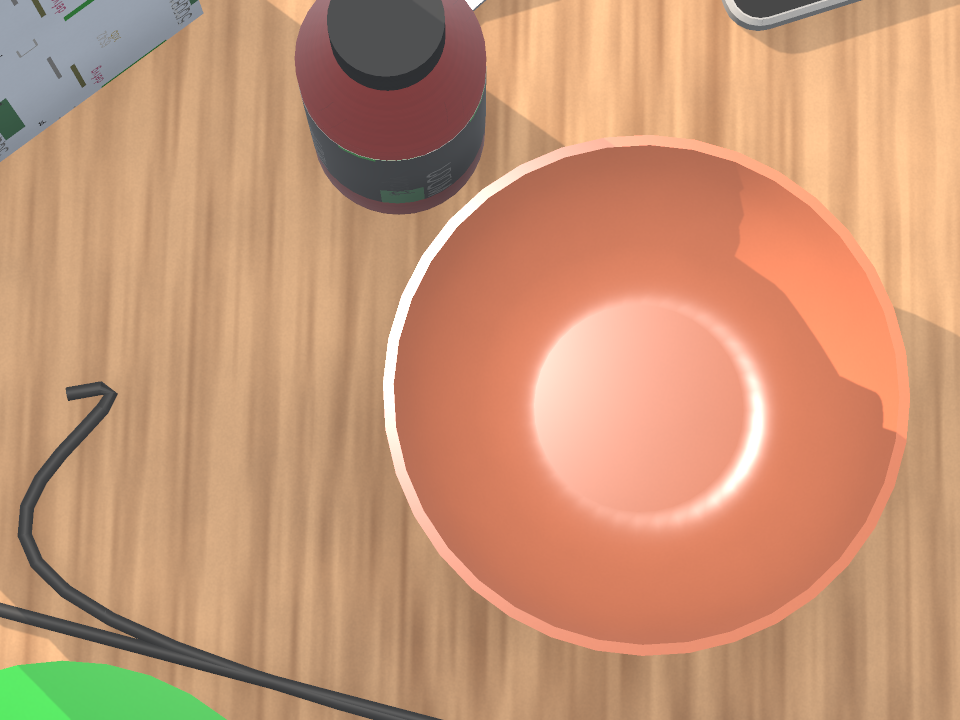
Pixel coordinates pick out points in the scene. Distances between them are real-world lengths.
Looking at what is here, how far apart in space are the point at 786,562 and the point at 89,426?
8.03 inches

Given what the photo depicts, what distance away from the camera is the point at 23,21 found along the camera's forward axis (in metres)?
0.637

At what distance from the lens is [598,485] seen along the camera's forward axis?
0.698m

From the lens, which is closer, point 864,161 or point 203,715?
point 203,715

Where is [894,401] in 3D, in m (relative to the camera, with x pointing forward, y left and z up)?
(0.671, -0.115, -0.012)

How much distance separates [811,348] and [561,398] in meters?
0.074

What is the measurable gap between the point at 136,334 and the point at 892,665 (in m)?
0.240

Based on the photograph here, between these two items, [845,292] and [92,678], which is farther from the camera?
[845,292]

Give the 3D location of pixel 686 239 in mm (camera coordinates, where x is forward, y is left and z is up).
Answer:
(702, -60, 35)

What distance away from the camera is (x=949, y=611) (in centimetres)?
69.6

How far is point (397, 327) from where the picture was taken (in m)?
0.673

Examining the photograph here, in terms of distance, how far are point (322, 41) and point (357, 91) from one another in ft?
0.056

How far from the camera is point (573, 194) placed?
0.693 m

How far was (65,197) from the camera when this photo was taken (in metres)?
0.716

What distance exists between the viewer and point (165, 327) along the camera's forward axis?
70.9cm

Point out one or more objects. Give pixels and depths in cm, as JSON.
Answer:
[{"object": "bottle", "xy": [394, 98], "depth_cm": 62.6}]

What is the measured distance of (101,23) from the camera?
67.6 centimetres

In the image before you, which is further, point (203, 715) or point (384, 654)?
point (384, 654)
